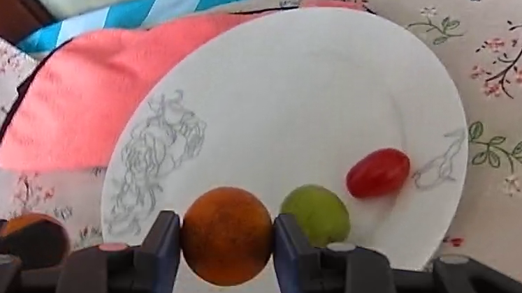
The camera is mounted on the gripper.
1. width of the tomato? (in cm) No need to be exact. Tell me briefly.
2 cm
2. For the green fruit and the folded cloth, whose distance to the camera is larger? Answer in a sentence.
I think the folded cloth.
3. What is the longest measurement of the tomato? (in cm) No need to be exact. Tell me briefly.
About 3 cm.
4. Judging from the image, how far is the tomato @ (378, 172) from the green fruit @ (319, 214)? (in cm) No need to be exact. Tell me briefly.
~3 cm
